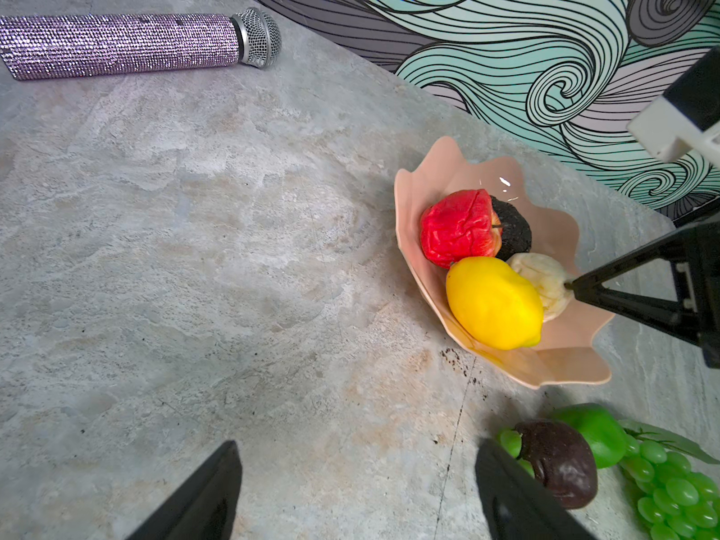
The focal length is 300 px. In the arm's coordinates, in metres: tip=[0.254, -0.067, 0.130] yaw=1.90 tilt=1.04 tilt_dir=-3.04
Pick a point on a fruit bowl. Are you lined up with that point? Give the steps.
Fruit bowl: at (564, 359)
Spot straight below the gripper: (283, 463)
Offset right in the image ≈ 0.237 m
Offset up in the image ≈ 0.074 m
Image right, in the arm's axes = (cos(yaw), sin(yaw)) = (cos(1.90), sin(1.90)) = (-0.323, 0.946)
Image up, in the arm's axes = (-sin(yaw), cos(yaw)) = (-0.946, -0.323)
Move = offset right × image right + offset up × image up = 0.237 × (-0.323, 0.946) + 0.074 × (-0.946, -0.323) = (-0.147, 0.200) m
Goal = tip + move = (0.254, -0.067) + (-0.147, 0.200) = (0.107, 0.133) m
Length of the move = √((-0.147)² + 0.200²) = 0.248 m
Lined up (within 0.02 m)? 0.248 ≥ 0.02, so no
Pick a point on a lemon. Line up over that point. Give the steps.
Lemon: at (495, 303)
Spot straight below the gripper: (283, 463)
Offset right in the image ≈ 0.145 m
Offset up in the image ≈ 0.102 m
Image right, in the arm's axes = (cos(yaw), sin(yaw)) = (cos(1.90), sin(1.90)) = (-0.323, 0.946)
Image up, in the arm's axes = (-sin(yaw), cos(yaw)) = (-0.946, -0.323)
Move = offset right × image right + offset up × image up = 0.145 × (-0.323, 0.946) + 0.102 × (-0.946, -0.323) = (-0.143, 0.104) m
Goal = tip + move = (0.254, -0.067) + (-0.143, 0.104) = (0.111, 0.037) m
Length of the move = √((-0.143)² + 0.104²) = 0.177 m
Already lined up (within 0.02 m)? 0.177 ≥ 0.02, so no
